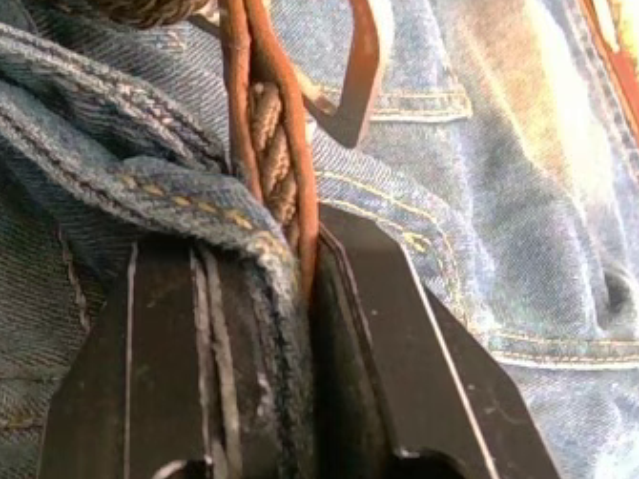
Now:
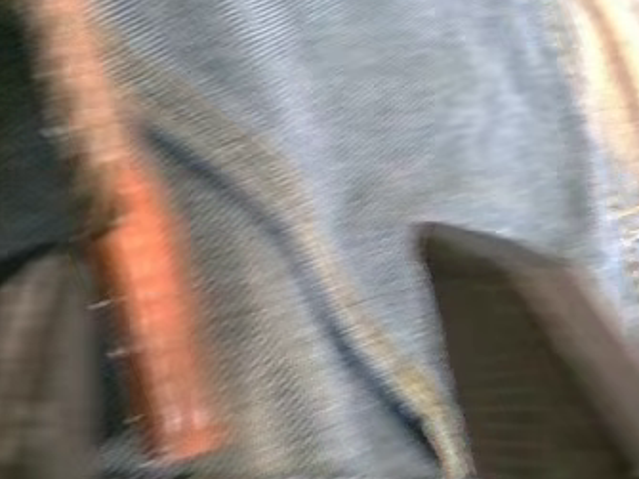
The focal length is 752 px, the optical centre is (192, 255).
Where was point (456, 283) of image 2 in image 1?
on the gripper
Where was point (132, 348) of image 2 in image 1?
moved
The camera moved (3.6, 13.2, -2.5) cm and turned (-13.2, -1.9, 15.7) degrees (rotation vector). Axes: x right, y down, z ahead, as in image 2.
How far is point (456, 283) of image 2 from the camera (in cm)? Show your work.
In image 1: it moves with the camera, so can't triangulate
Depth by eye ≈ 8.7 cm
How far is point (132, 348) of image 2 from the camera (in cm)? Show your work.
In image 1: it moved, so can't triangulate
Depth by eye ≈ 9.0 cm
